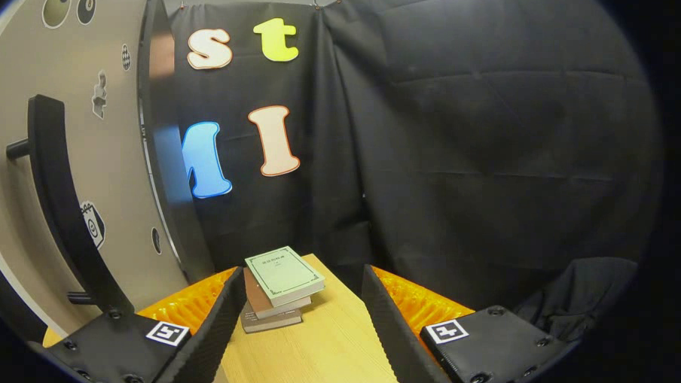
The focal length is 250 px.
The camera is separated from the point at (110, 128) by 172 mm.
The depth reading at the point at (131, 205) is 222 mm.
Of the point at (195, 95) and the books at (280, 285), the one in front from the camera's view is the books at (280, 285).
